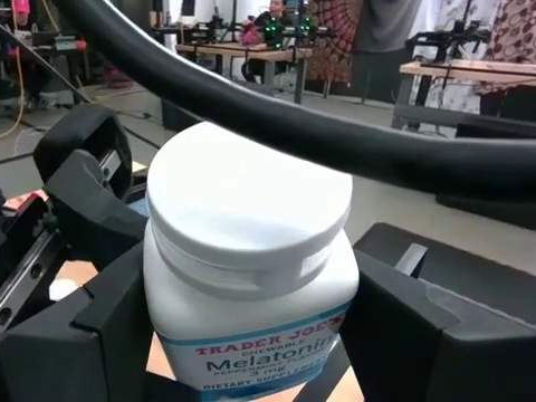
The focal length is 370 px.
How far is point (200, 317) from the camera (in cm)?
7.6
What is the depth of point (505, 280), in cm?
167.7
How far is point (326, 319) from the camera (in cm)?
8.1
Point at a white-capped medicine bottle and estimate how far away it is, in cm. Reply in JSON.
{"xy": [248, 212], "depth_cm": 7.0}
